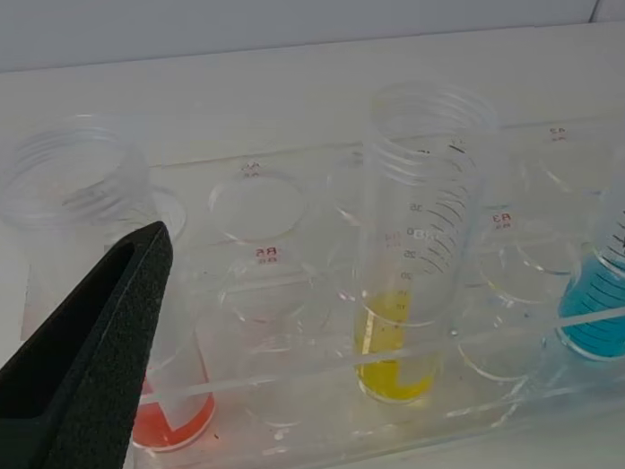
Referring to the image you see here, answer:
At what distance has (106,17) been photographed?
336 mm

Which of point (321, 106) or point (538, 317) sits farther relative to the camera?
point (321, 106)

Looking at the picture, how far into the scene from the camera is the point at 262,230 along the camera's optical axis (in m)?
0.275

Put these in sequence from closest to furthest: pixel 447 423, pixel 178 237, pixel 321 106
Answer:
pixel 447 423 → pixel 178 237 → pixel 321 106

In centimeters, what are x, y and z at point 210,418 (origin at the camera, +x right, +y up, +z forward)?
(-3.5, -6.3, 19.9)

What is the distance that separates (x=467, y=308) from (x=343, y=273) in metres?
0.056

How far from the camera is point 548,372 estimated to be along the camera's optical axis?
226 mm

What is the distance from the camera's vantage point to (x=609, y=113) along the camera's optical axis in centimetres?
33.1

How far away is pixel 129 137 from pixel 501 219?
19.8cm

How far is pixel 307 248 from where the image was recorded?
0.268m

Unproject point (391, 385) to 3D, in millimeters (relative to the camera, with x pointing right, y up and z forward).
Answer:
(30, -56, 212)

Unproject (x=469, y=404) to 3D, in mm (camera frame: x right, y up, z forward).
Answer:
(61, -66, 219)

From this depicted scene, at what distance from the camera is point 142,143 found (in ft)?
1.037

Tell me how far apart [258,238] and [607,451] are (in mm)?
171

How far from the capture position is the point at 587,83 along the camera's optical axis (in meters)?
0.349

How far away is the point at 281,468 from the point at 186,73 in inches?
9.45

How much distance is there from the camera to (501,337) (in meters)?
0.233

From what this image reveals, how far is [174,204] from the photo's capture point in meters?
0.288

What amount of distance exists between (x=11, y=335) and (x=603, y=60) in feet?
1.207

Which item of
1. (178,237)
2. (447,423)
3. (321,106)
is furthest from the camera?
(321,106)

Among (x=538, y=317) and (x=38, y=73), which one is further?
(x=38, y=73)

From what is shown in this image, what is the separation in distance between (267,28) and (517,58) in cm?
15.8

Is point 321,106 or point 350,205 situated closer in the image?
point 350,205
